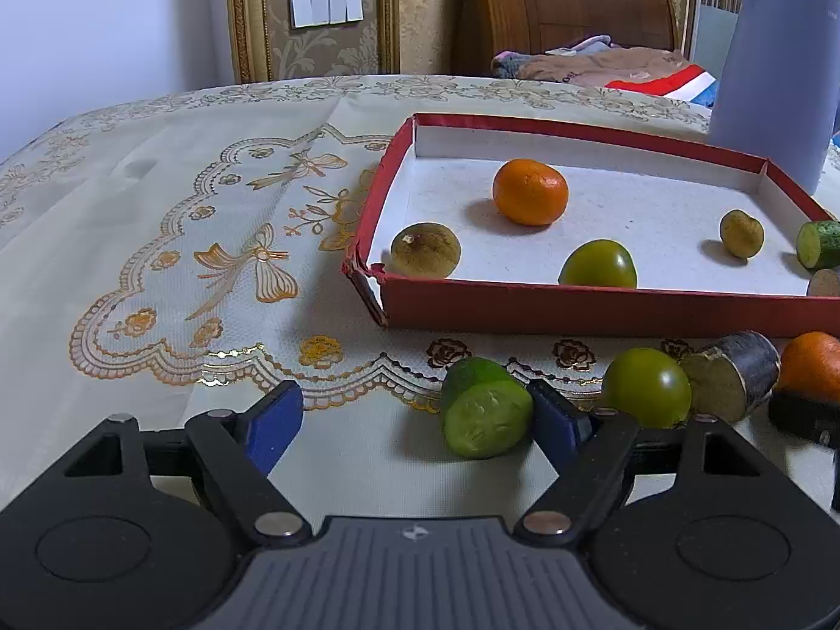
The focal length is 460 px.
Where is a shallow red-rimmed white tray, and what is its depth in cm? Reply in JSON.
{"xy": [657, 194], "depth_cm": 30.1}
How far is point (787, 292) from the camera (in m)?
0.212
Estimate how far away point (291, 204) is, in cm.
27.3
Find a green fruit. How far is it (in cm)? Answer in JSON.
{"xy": [643, 384], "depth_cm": 13.7}
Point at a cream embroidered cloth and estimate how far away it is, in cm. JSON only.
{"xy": [148, 263], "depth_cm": 23.3}
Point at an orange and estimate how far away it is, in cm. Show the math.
Position in the image: (528, 188)
Edge pixels: (493, 185), (567, 200)
Apparent span = √((567 - 493)² + (200 - 185)²) = 76 px
True span ≈ 4.3 cm
Depth = focal length · true span / apparent span = 460 · 4.3 / 76 = 26.0 cm
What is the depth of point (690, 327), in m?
0.179
